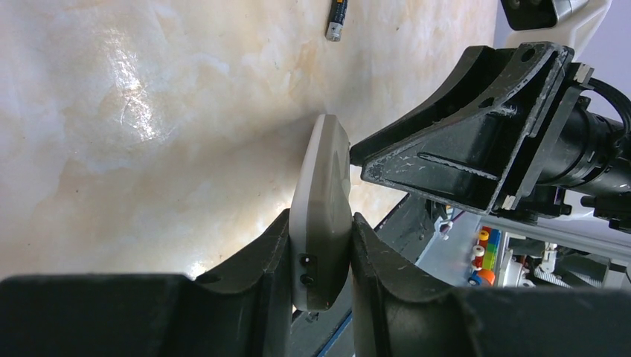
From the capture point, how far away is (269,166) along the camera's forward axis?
0.642 ft

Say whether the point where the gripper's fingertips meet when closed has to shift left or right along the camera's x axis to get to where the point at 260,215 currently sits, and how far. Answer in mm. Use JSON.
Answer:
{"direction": "left", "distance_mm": 37}

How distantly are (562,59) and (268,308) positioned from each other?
0.19m

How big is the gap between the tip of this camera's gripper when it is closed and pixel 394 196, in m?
0.23

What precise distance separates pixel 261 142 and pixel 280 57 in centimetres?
5.0

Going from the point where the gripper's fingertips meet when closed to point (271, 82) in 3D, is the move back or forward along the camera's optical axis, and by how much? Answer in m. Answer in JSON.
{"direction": "forward", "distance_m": 0.035}

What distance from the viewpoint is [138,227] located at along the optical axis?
0.14 metres

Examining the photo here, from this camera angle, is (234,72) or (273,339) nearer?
(273,339)

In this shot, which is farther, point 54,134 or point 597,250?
point 597,250

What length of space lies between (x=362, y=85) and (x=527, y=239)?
1306 millimetres

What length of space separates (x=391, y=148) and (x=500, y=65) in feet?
0.32

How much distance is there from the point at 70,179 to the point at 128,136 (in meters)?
0.03

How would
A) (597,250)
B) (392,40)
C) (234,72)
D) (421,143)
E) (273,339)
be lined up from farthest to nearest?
(597,250), (392,40), (421,143), (234,72), (273,339)

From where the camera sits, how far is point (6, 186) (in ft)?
0.34

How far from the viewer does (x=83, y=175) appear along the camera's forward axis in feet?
0.39

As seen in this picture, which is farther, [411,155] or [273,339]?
[411,155]

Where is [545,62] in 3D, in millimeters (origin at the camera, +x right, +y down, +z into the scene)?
(120, -62, 169)

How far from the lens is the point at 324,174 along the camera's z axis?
0.428 ft

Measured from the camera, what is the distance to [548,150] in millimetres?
186

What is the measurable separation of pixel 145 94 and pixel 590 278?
1412 millimetres

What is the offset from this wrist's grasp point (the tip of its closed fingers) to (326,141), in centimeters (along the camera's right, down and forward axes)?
(0.3, -3.8, 1.3)

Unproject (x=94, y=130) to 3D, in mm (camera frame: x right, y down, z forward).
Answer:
(-84, -18, 119)

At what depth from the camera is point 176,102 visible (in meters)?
0.14

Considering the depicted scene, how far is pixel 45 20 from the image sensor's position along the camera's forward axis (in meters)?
0.10

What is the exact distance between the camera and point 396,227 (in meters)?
0.38

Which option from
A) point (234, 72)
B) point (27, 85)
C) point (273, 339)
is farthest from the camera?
point (234, 72)

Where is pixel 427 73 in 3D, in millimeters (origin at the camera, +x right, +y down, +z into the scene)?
(123, -122, 371)
